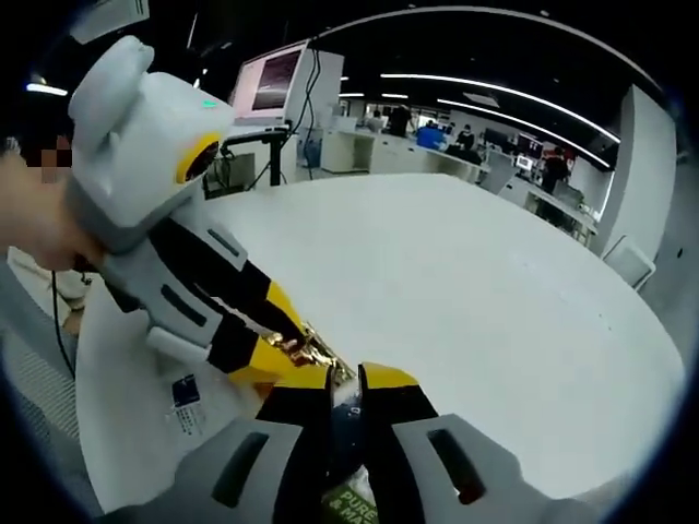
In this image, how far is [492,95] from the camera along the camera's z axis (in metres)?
3.346

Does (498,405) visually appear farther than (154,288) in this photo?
Yes

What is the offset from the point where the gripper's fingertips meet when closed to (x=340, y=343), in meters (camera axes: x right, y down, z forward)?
(-0.016, 0.008, 0.046)

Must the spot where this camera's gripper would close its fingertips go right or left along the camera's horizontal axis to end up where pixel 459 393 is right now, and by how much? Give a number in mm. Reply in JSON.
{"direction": "right", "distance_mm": 74}

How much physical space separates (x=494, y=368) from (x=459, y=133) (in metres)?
5.616

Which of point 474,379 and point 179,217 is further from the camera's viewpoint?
point 474,379

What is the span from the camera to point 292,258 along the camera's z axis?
0.262m

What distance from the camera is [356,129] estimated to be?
3.268m

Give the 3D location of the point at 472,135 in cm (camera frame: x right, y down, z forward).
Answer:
(283.7, -286.0, 407.2)

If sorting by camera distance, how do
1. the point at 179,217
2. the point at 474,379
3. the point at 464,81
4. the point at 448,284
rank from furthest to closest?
the point at 464,81
the point at 448,284
the point at 474,379
the point at 179,217

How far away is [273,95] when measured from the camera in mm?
456

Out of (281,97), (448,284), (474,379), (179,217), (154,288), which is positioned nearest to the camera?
(154,288)

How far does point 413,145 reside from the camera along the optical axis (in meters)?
2.272

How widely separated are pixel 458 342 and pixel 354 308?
0.101m

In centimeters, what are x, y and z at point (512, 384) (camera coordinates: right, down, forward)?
(14.3, 10.5, 14.0)

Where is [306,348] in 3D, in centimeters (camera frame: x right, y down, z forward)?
(-3.0, 6.4, 16.2)

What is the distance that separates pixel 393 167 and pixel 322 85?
7.654 feet

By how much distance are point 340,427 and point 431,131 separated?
110.84 inches

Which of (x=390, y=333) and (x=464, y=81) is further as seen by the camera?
(x=464, y=81)

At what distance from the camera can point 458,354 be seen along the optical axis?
17.0 centimetres

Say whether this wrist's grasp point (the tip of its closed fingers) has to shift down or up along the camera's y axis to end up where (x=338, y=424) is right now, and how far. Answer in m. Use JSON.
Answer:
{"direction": "down", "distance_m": 0.044}

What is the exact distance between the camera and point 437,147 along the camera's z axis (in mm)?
2214

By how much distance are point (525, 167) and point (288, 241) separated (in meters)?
5.143

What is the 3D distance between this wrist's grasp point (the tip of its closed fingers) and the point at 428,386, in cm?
6.3

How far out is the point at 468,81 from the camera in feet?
10.409

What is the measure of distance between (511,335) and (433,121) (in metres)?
5.712

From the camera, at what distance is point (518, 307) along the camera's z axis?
8.83 inches
